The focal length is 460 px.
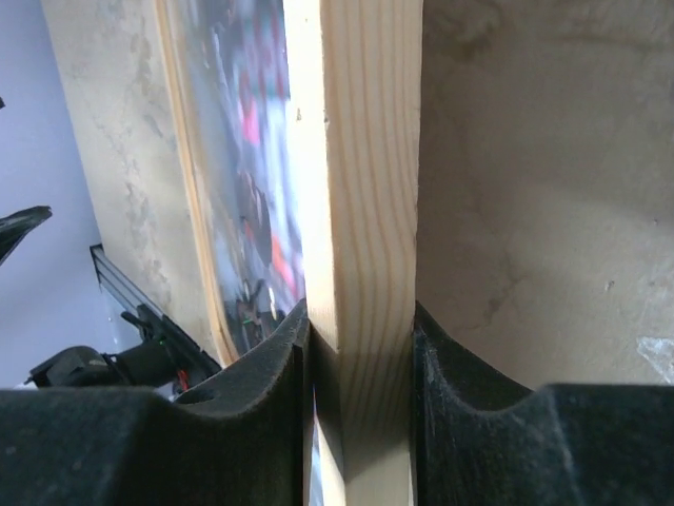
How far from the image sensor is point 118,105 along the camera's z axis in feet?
1.656

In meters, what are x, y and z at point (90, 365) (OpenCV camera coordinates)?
(-0.278, 0.127, 0.531)

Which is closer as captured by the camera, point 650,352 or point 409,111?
point 409,111

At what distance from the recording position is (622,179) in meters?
0.162

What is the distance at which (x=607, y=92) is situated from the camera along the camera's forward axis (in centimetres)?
15.7

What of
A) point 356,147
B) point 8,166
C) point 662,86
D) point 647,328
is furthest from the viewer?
point 8,166

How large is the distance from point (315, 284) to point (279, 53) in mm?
217

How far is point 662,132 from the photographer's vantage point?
14.8 cm

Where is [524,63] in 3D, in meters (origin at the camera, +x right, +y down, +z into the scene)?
(0.074, -0.075, 0.176)

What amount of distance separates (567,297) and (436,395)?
0.148 meters

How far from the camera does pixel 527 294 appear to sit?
20.6 cm

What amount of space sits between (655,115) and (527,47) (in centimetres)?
5.4

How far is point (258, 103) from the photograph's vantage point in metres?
0.314

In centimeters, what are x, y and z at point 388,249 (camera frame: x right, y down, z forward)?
(1.2, -0.1, 10.4)

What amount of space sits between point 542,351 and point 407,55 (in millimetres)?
169

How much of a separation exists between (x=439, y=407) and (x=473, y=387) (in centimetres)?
1.2

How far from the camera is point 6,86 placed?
0.632 m

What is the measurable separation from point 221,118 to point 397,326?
0.963 feet

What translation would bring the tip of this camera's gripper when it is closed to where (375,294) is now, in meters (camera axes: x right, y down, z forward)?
(0.000, -0.008, -0.044)

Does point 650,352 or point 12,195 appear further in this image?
point 12,195

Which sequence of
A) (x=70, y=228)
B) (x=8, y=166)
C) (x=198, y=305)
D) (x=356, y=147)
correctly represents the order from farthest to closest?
(x=70, y=228) → (x=8, y=166) → (x=198, y=305) → (x=356, y=147)

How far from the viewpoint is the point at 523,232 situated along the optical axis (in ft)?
0.650

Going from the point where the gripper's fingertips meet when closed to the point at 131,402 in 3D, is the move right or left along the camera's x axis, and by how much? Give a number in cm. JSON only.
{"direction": "left", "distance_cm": 2.4}

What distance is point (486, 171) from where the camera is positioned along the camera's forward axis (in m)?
0.203

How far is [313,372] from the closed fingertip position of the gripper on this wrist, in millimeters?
50

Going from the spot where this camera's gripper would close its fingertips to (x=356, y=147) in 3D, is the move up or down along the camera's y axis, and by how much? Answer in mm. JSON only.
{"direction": "up", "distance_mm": 39}
